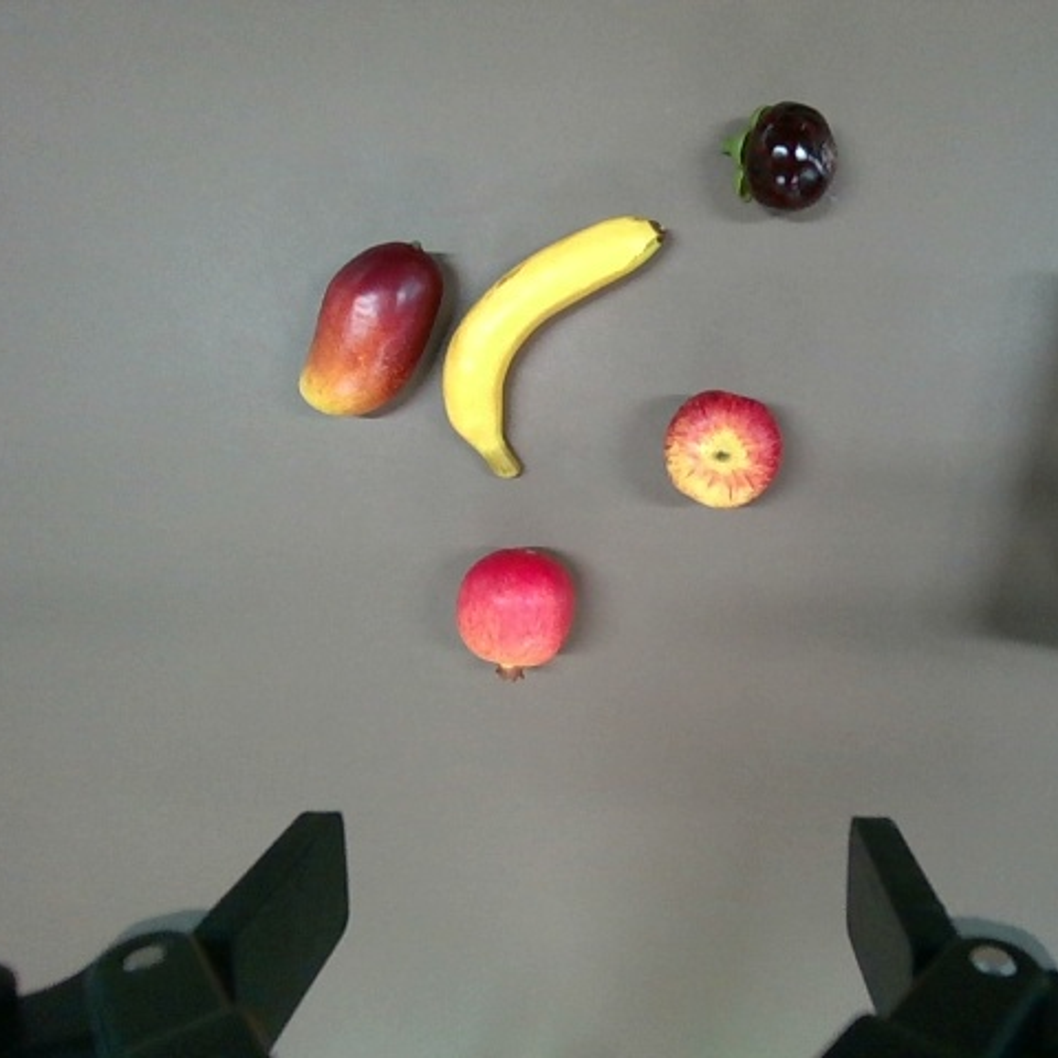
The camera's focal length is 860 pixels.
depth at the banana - 54.1 centimetres
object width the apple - 7.2 centimetres
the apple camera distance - 52.0 centimetres
